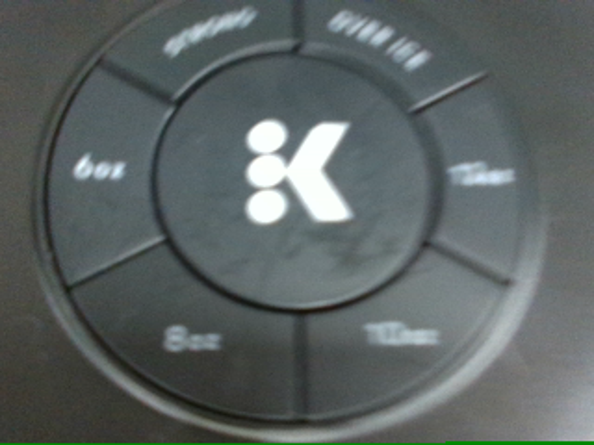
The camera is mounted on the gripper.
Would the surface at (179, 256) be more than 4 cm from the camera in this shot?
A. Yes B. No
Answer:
A
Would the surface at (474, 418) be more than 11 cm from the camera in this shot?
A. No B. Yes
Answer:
A
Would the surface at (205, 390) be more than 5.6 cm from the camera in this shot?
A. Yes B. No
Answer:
A
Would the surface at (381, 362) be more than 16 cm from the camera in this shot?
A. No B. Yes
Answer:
A
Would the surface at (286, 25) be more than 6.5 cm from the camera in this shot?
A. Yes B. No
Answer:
A
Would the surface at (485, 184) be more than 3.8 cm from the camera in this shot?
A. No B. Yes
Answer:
B
